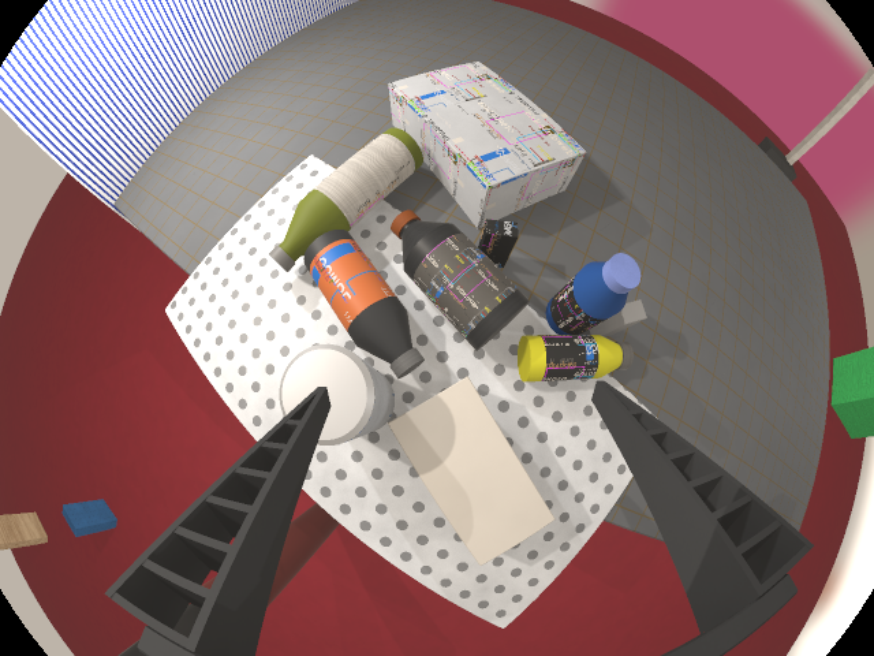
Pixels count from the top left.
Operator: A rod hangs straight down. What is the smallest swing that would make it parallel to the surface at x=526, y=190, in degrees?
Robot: 0
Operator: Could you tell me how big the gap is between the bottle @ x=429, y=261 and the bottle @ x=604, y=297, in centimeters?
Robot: 3
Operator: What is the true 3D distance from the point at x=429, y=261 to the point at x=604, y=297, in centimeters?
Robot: 15
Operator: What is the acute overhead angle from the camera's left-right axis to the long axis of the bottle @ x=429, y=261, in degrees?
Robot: 49
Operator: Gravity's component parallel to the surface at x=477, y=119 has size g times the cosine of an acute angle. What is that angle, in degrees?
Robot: 90
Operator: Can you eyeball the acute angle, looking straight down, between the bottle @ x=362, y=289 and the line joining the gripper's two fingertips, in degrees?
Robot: 54
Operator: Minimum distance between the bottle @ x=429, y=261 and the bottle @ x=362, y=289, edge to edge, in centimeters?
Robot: 2
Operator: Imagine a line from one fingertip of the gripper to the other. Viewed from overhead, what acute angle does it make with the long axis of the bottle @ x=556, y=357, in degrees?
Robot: 0
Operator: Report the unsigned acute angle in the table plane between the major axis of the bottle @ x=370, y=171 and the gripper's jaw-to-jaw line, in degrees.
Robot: 50
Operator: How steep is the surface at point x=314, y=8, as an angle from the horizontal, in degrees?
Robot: 90
